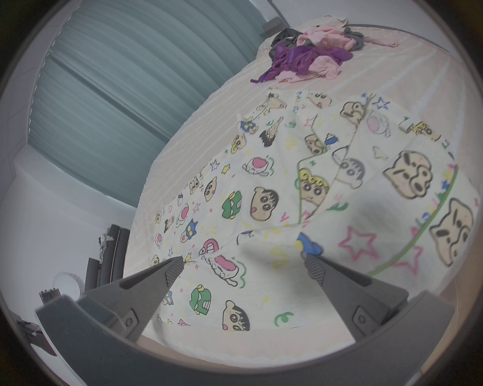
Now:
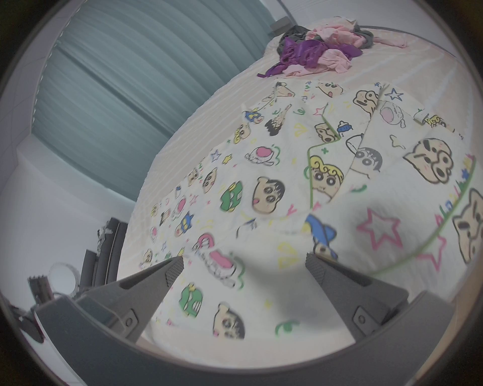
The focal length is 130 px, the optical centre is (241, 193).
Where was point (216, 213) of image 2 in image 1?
[219, 220]
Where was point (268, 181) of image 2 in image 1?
[263, 191]
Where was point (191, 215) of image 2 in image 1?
[195, 222]
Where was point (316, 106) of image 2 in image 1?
[306, 117]
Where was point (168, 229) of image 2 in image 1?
[173, 236]
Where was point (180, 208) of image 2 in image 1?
[184, 216]
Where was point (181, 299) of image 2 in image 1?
[191, 300]
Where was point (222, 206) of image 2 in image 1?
[223, 214]
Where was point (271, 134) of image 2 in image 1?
[265, 145]
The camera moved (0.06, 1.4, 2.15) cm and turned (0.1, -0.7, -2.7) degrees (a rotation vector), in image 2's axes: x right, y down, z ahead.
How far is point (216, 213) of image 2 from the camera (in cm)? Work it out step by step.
In image 1: (219, 220)
Lens distortion: small
Without the rotation = (219, 220) rotated by (-0.1, 0.7, 2.7) degrees = (219, 219)
Disparity in y = 219 - 213 = 6 px, too small to triangulate
Depth by eye ≈ 19.2 cm
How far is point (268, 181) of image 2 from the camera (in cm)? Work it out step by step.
In image 1: (263, 191)
Lens distortion: small
Without the rotation = (263, 191) rotated by (-0.1, 0.7, 2.7) degrees = (265, 192)
Disparity in y = 192 - 181 = 11 px
Pixels from centre = 192 - 193 = -1 px
Depth = (focal length × move down - pixels from centre × move ahead) / disparity = (130 × 1.4 - (-1) × 2.15) / 11 = (182 - (-2.15)) / 11 = 184.15 / 11 = 16.7 cm
